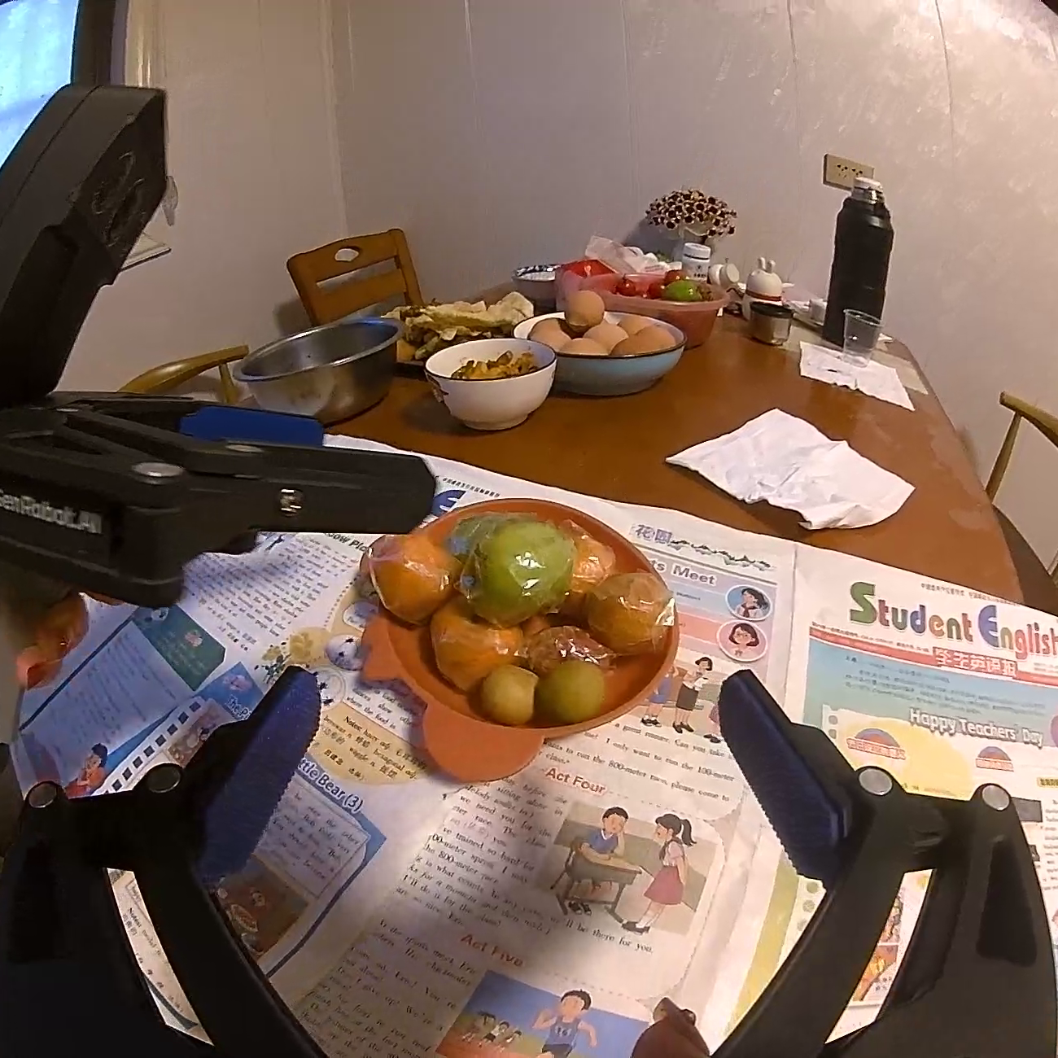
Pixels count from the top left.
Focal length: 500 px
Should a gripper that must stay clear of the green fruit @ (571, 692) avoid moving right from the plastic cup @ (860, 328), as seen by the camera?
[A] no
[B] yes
A
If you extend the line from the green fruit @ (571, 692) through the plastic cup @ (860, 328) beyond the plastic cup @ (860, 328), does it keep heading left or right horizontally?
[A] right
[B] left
A
